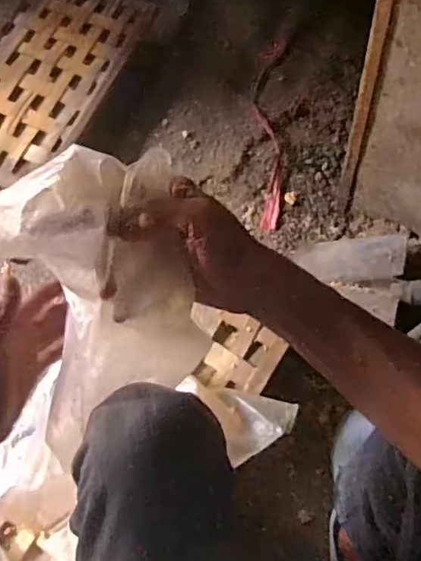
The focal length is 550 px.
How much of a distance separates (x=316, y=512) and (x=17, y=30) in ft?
3.73

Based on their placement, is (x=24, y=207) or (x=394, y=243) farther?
(x=394, y=243)

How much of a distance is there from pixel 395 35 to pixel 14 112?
2.596 feet

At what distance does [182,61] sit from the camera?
1184 mm

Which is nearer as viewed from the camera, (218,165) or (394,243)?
(394,243)

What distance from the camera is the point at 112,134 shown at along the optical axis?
1125 millimetres

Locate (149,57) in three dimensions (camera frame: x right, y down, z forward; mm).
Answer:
(-136, -497, 1175)

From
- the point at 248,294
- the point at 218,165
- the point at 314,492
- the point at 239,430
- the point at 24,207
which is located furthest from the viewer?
the point at 218,165

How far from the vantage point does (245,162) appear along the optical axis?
112.5 cm

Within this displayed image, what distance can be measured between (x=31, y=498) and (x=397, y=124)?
2.612 feet

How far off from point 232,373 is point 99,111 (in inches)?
24.46

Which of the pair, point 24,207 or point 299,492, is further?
point 299,492

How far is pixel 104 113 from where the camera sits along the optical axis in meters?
1.13

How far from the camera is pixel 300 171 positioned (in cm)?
111.0

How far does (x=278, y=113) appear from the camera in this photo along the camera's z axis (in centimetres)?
115.1

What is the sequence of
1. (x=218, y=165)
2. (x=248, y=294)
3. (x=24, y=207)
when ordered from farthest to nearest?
(x=218, y=165) → (x=248, y=294) → (x=24, y=207)

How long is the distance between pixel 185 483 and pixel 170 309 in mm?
126

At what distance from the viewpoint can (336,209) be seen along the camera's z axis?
1072 mm

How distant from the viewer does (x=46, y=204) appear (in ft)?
1.21

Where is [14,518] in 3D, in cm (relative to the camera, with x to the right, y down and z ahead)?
(-30.2, 36.1, 86.6)

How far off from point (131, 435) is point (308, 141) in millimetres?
872

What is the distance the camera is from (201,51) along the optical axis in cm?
118.9

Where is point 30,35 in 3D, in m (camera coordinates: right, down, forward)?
(-0.399, -0.545, 1.166)
